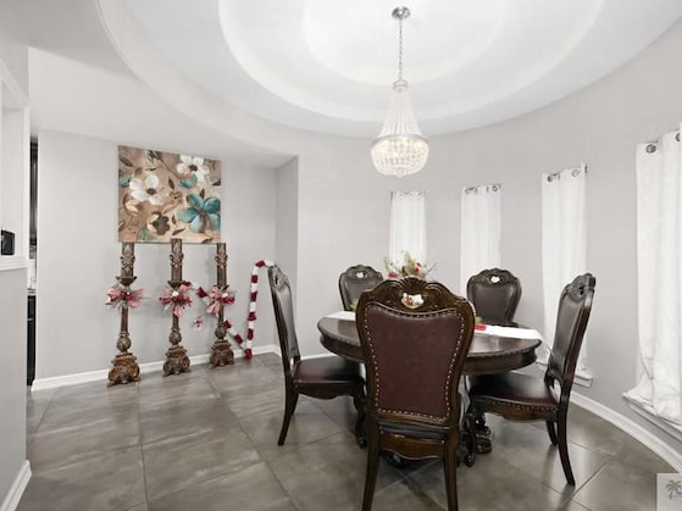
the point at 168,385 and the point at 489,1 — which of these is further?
the point at 168,385

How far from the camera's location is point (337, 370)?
2289 mm

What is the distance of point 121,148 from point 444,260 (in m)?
3.86

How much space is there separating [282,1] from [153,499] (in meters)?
2.99

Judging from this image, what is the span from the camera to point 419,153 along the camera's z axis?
8.70ft

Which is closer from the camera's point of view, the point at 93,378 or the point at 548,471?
the point at 548,471

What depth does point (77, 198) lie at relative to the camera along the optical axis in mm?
3456

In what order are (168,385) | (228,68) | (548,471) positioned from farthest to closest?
(168,385), (228,68), (548,471)

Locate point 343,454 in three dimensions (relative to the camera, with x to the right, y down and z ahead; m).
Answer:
(0.02, 1.27, 2.11)

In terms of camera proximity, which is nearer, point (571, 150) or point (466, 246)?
point (571, 150)

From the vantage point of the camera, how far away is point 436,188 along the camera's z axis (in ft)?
13.7

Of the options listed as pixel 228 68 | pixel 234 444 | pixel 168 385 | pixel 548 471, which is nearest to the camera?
pixel 548 471

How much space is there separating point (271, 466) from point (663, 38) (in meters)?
3.70

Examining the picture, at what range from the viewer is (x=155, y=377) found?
3.55m

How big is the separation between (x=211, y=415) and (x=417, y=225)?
3075 mm

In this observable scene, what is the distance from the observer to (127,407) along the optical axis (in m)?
2.85

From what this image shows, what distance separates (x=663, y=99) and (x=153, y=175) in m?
4.52

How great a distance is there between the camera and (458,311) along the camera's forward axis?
136cm

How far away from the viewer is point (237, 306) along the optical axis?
425cm

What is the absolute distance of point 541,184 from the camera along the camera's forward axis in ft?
10.3

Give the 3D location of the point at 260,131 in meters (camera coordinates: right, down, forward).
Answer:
(-0.88, -1.38, 3.72)

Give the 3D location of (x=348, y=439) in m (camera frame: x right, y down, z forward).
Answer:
(0.06, 1.27, 2.28)

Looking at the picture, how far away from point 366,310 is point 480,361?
715mm
